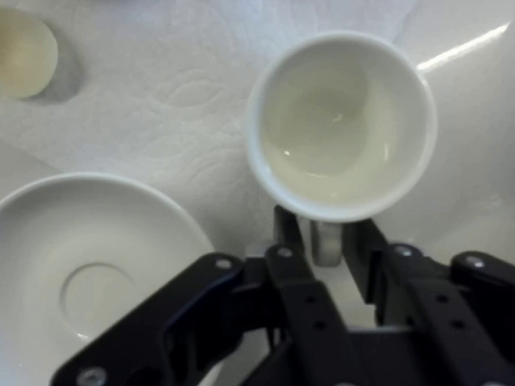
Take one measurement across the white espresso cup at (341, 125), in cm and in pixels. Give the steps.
Actual size ≈ 6.7 cm
Opposite edges: (272, 196), (407, 59)
Size in pixels = √((407 - 272)² + (196 - 59)²) = 192 px
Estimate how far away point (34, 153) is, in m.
0.20
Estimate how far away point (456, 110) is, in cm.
19.0
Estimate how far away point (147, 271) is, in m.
0.20
